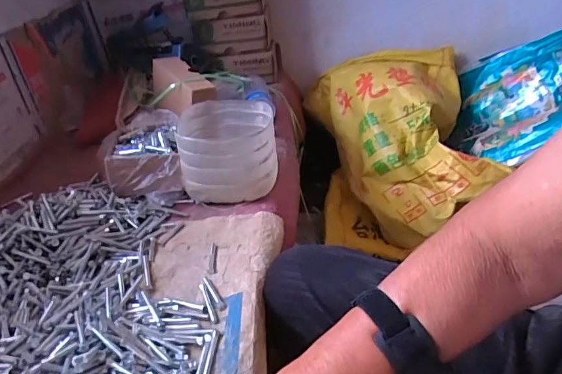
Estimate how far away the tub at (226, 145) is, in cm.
71.0
